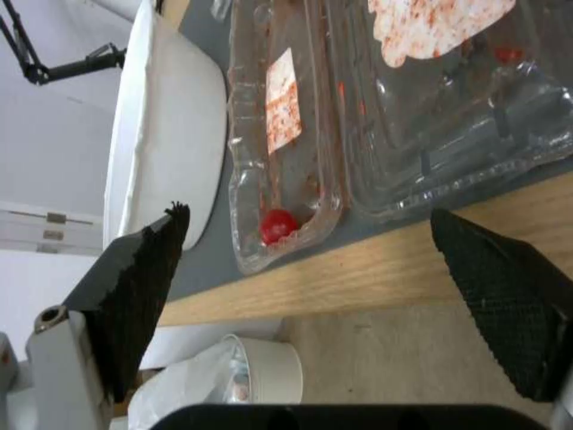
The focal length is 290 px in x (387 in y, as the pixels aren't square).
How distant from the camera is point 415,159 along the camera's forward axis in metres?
0.15

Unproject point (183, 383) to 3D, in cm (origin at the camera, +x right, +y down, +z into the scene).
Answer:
(-36.8, 44.3, 102.3)

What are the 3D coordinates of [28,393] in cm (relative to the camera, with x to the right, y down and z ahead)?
(-5.5, 2.8, 6.1)

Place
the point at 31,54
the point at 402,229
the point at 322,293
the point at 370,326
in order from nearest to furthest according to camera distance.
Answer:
the point at 402,229 → the point at 322,293 → the point at 31,54 → the point at 370,326

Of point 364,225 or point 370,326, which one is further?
point 370,326

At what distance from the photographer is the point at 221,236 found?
0.986 ft

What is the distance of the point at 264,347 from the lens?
1192 millimetres

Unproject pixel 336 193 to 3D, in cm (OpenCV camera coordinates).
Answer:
(3.0, -1.0, 17.5)

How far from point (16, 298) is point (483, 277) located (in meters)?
1.06

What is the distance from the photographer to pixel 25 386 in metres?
0.06

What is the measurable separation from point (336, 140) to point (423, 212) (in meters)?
0.06

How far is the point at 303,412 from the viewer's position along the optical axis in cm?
4.8

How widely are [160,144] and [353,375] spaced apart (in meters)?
1.01

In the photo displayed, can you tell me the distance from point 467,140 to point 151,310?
13.9 centimetres

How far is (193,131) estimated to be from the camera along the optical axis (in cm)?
29.0

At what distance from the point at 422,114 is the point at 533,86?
0.145 feet

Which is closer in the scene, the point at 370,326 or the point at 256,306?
the point at 256,306

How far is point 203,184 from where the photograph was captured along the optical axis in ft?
1.00

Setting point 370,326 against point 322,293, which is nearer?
point 322,293

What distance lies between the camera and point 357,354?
3.516 ft

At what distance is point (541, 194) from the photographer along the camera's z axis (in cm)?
10.9

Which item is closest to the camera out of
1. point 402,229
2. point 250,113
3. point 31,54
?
point 402,229

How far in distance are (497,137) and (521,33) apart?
0.03 meters
